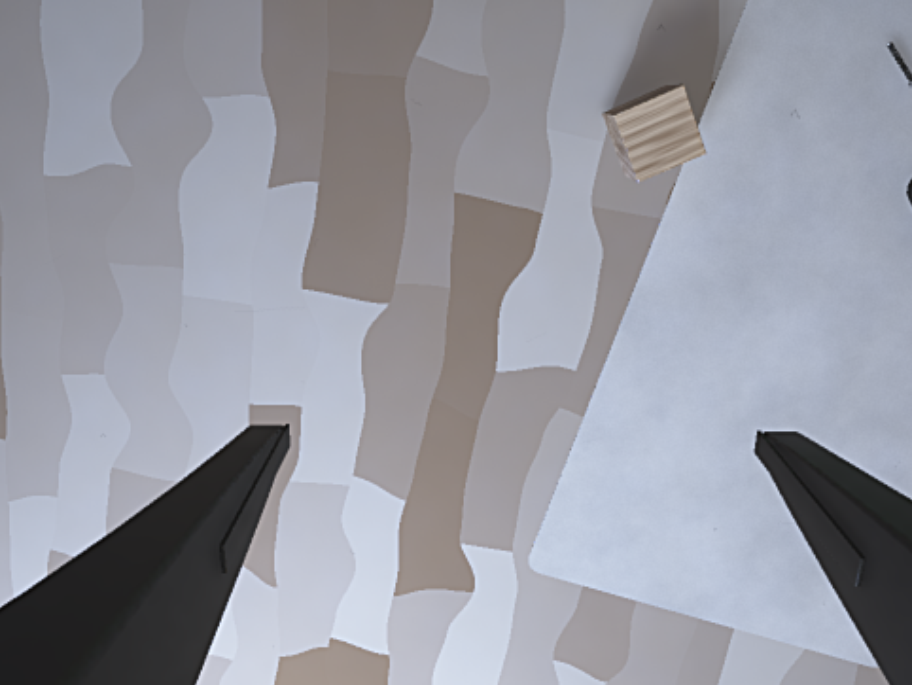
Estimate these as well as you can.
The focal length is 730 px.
<question>how much up/down does the arm need to go, in the end effector's frame, to face the bolt seen at (903, 67) straight on
A. up by 7.4 centimeters
B. down by 7.4 centimeters</question>
<answer>A</answer>
<question>How far past the fingertips, in the pointing direction, is the bolt seen at (903, 67)?
A. 123.9 centimeters
B. 27.4 centimeters
C. 58.3 centimeters
D. 12.9 centimeters</question>
<answer>B</answer>
<question>which way to nudge the arm for the block seen at (655, 133), left or right
A. left
B. right</question>
<answer>B</answer>
